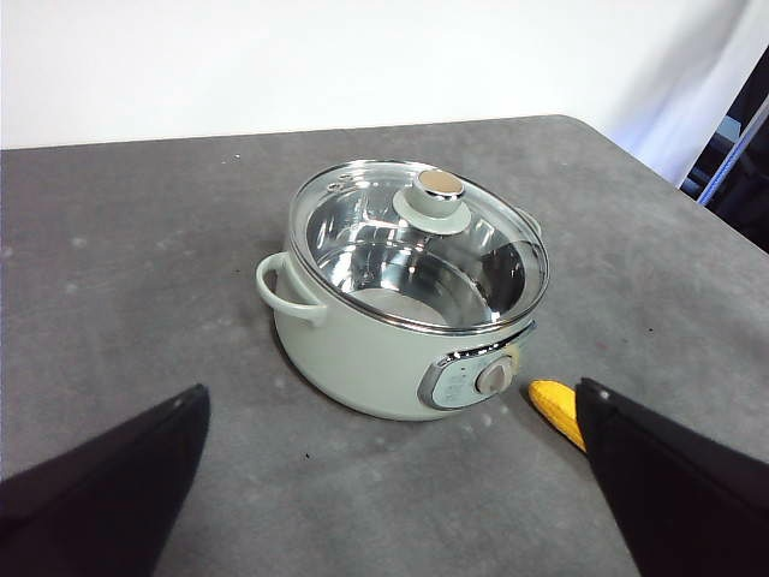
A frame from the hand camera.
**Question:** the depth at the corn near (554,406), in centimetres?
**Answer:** About 52.7 cm

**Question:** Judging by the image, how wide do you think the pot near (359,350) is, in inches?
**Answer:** About 8.2 in

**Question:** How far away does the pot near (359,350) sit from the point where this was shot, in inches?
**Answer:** About 16.9 in

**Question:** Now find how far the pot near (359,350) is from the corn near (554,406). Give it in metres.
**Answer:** About 0.216 m

